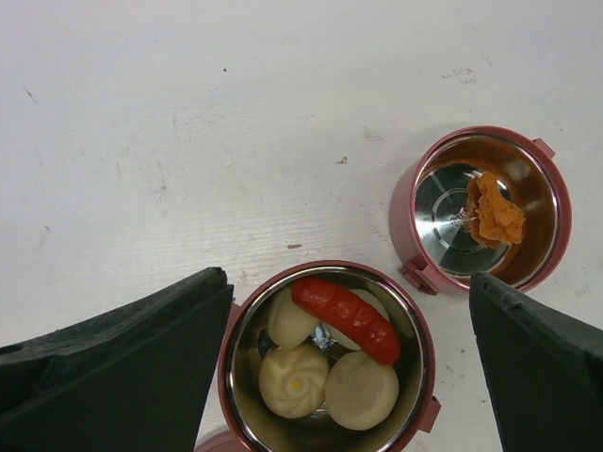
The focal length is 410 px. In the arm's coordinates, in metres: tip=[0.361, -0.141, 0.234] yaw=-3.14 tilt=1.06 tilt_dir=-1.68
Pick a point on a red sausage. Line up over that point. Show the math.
Red sausage: at (326, 300)
Where the gripper would land: (317, 286)
Error right in the picture ≈ 0.007 m
Error up in the picture ≈ -0.010 m
Picture right, in the arm's axes = (cos(yaw), sin(yaw)) = (cos(-3.14), sin(-3.14)) = (-1.000, -0.002)
Picture up, in the arm's axes = (-sin(yaw), cos(yaw)) = (0.002, -1.000)
Move = error right * picture right + error up * picture up = 0.007 * (-1.000, -0.002) + (-0.010) * (0.002, -1.000) = (-0.007, 0.010) m
Target = tip + move = (0.361, -0.141) + (-0.007, 0.010) = (0.354, -0.131) m
Length of the move = sqrt((-0.007)^2 + 0.010^2) = 0.012 m
Lined up already (within 0.02 m)? 0.012 < 0.02, so yes
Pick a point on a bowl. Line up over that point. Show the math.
Bowl: at (437, 239)
Where the gripper would land: (317, 286)
Error right in the picture ≈ 0.120 m
Error up in the picture ≈ 0.048 m
Picture right, in the arm's axes = (cos(yaw), sin(yaw)) = (cos(-3.14), sin(-3.14)) = (-1.000, -0.002)
Picture up, in the arm's axes = (-sin(yaw), cos(yaw)) = (0.002, -1.000)
Move = error right * picture right + error up * picture up = 0.120 * (-1.000, -0.002) + 0.048 * (0.002, -1.000) = (-0.120, -0.048) m
Target = tip + move = (0.361, -0.141) + (-0.120, -0.048) = (0.241, -0.189) m
Length of the move = sqrt((-0.120)^2 + (-0.048)^2) = 0.129 m
Lined up already (within 0.02 m)? 0.129 >= 0.02, so no
